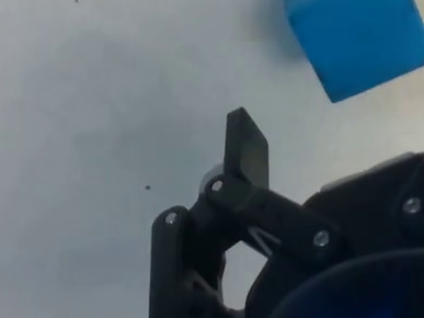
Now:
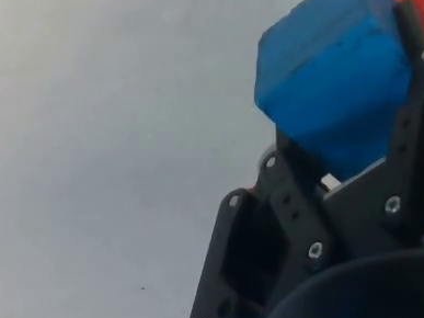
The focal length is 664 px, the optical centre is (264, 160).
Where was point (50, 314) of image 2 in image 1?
out of view
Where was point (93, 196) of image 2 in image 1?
[233, 279]
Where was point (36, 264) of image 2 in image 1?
out of view
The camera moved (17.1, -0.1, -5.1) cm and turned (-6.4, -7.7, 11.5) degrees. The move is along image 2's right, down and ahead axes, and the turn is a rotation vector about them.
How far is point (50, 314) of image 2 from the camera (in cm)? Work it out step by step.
Same point in image 1: out of view, so can't triangulate
Depth ≈ 56.9 cm
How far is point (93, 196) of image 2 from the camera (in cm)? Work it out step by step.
Same point in image 1: (233, 279)
Lens distortion: small
Without the rotation = (233, 279) rotated by (6.4, 7.7, -11.5) degrees = (339, 199)
Disparity in x = 339 - 93 = 246 px
Pixels from centre = 339 - 264 = 75 px
Depth = (focal length × move right - pixels from centre × move ahead) / disparity = (664 × 17.1 - 75 × (-5.1)) / 246 = (11354.4 - (-382.5)) / 246 = 11736.9 / 246 = 47.7 cm
